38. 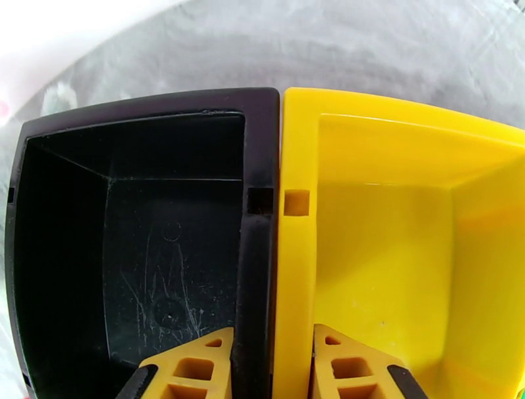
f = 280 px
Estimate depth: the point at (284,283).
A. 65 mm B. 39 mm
A
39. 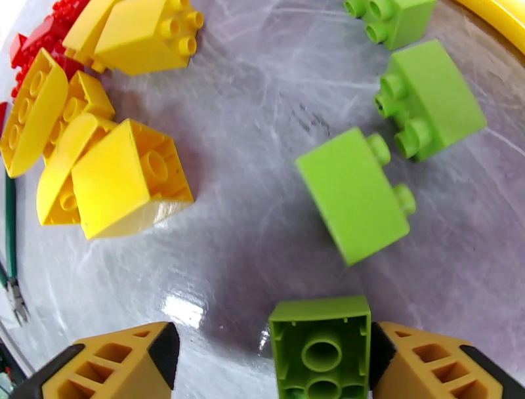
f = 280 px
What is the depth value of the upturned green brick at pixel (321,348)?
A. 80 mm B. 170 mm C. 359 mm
A
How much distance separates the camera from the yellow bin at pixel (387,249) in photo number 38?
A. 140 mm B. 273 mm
A
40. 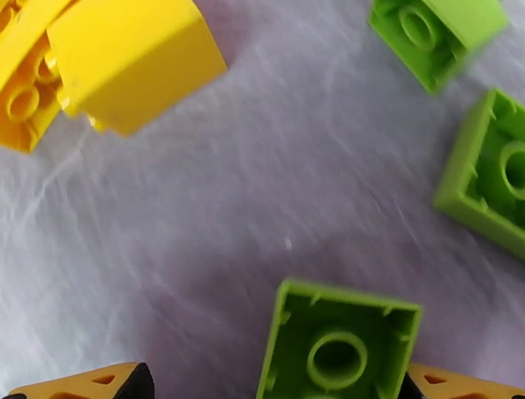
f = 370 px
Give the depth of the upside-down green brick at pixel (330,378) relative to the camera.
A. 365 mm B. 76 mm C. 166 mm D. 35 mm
B
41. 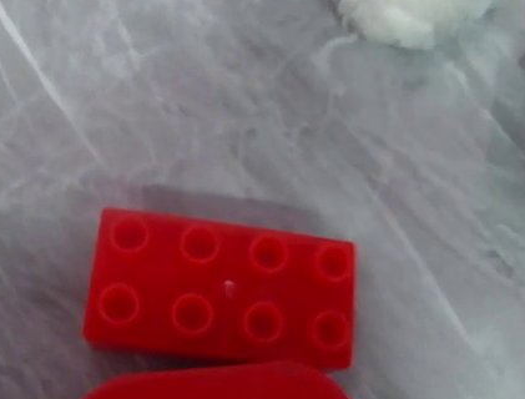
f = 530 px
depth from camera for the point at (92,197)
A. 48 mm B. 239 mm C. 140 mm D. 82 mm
C
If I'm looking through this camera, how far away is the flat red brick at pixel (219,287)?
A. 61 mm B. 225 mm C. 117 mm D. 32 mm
C
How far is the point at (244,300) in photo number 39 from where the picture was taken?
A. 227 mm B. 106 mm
B
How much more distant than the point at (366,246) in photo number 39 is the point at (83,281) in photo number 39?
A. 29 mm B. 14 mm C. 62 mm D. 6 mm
C
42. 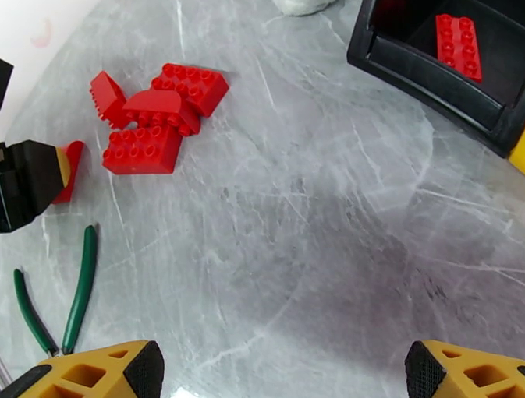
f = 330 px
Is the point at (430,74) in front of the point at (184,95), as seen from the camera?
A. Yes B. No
A
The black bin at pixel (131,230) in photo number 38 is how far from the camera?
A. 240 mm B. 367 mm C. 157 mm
C
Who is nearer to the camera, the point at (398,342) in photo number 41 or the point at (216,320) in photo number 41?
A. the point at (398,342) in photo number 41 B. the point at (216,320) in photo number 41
B
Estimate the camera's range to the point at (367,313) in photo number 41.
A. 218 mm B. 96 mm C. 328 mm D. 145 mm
D
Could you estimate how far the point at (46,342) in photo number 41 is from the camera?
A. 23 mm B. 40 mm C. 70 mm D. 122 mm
D
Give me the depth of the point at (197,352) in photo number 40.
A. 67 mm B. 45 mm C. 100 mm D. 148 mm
C
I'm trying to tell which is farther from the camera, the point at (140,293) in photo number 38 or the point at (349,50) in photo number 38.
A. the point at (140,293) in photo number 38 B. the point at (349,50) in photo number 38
B
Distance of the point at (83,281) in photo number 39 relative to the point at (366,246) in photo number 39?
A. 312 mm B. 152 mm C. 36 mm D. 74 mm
B
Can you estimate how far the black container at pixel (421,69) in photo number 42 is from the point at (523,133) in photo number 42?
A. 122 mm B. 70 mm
B
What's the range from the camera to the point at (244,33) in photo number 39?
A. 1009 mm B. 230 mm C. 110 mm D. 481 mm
C
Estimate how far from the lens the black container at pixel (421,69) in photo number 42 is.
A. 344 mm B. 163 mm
B
